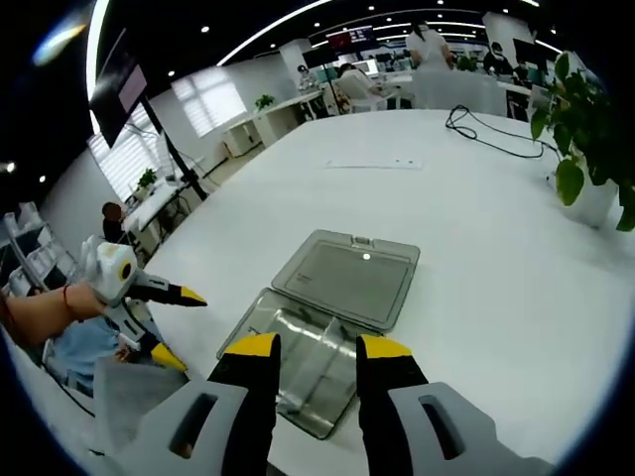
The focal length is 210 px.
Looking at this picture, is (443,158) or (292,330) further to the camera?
(443,158)

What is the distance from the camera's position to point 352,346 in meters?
0.213

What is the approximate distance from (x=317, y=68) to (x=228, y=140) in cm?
252.3

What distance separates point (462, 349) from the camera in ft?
0.532

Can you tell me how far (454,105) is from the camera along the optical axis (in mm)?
686

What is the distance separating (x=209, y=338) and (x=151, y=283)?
129 mm

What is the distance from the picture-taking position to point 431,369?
16.4 cm

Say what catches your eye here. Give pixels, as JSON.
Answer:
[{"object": "box", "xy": [303, 362]}]

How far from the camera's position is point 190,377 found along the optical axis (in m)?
0.236

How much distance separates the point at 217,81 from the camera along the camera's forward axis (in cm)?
371.5

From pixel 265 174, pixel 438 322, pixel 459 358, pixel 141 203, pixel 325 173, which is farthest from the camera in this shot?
pixel 141 203

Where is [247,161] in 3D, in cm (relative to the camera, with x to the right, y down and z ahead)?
(-136.8, -159.2, 370.9)

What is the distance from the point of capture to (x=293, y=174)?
59.4 cm

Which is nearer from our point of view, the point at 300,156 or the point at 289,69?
the point at 300,156

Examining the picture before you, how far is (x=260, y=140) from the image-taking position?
14.515 feet

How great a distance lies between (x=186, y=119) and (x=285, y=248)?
17.180 feet

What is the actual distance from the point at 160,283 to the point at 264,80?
6.501m

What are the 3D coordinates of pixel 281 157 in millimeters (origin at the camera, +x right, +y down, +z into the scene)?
(-142, -334, 761)
